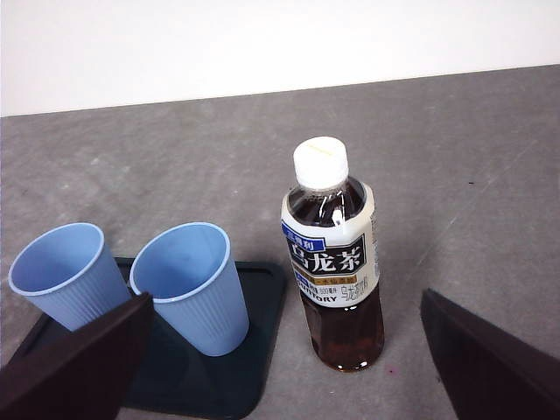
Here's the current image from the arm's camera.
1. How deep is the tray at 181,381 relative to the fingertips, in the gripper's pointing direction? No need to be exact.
about 17 cm
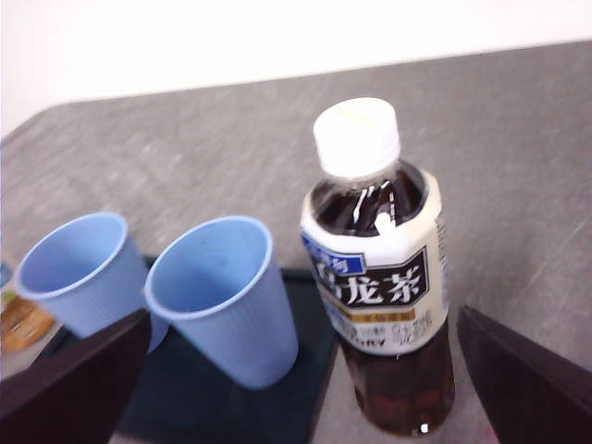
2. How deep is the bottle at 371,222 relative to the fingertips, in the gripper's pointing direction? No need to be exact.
about 4 cm
